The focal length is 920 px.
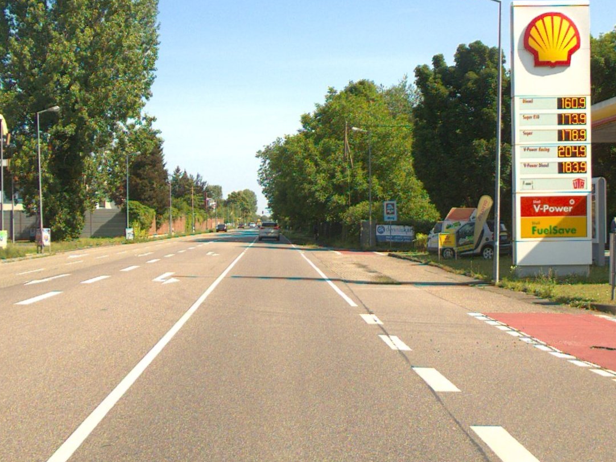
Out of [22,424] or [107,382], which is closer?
[22,424]

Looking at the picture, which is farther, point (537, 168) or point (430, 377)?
point (537, 168)

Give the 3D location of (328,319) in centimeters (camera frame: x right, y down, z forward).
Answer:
(33, 135, 1473)

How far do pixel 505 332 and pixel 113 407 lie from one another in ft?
23.8

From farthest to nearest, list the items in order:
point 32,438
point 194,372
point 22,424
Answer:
point 194,372 > point 22,424 > point 32,438

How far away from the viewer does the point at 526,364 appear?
10.1m

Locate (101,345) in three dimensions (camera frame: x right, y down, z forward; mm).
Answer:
(-2517, 1335, 11244)

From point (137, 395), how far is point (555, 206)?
18069mm

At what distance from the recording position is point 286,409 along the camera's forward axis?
749cm

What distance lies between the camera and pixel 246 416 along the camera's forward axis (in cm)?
714

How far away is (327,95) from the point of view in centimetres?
7691

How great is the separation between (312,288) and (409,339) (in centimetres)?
919

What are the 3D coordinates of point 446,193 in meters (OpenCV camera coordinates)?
(8.24, -2.16, 54.50)

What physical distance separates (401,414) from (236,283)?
1575 centimetres

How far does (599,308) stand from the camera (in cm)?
1765

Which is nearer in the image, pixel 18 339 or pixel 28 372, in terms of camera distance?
pixel 28 372

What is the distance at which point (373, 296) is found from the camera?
1936cm

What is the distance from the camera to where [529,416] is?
7.24 m

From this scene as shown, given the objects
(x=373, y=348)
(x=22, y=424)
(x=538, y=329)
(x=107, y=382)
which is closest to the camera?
(x=22, y=424)

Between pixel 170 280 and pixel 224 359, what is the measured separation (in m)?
13.7

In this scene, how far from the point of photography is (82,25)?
77215mm

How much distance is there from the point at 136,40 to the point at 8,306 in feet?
214

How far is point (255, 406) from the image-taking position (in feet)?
25.1
